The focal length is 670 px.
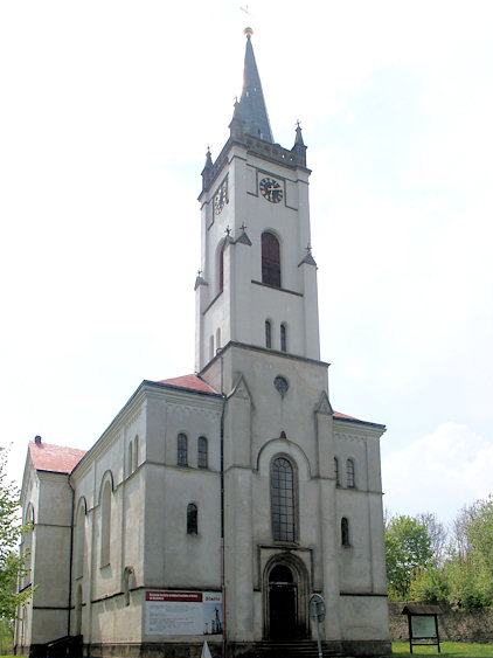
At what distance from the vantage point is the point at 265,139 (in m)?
44.6

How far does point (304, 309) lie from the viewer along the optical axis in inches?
1528

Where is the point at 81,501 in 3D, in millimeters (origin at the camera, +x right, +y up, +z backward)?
(-11098, -11604, -45104)

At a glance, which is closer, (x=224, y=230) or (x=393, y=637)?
(x=224, y=230)

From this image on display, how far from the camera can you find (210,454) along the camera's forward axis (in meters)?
33.1

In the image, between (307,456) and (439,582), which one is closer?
(307,456)

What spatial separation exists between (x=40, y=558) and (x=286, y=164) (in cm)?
3081

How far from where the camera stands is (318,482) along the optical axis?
114 ft

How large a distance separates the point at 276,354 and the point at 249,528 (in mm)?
9335

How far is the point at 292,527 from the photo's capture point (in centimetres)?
3350

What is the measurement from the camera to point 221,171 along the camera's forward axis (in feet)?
139

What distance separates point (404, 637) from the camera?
49045 mm

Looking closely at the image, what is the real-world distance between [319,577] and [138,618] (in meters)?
9.02

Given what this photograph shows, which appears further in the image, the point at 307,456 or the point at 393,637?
the point at 393,637

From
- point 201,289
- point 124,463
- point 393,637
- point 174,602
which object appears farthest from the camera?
point 393,637

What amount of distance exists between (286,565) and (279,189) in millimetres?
21981

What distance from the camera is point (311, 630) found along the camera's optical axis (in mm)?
31782

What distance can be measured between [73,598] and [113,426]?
1440 centimetres

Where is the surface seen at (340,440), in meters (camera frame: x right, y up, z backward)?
(5.27, -6.21, -37.73)

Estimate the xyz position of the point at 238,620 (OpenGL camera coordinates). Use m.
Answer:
(-0.34, -12.92, -29.85)

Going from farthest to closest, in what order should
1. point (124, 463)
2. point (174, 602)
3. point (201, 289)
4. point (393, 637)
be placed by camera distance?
1. point (393, 637)
2. point (201, 289)
3. point (124, 463)
4. point (174, 602)

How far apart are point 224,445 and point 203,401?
2.44 m

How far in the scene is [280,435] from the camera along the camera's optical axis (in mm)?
34625
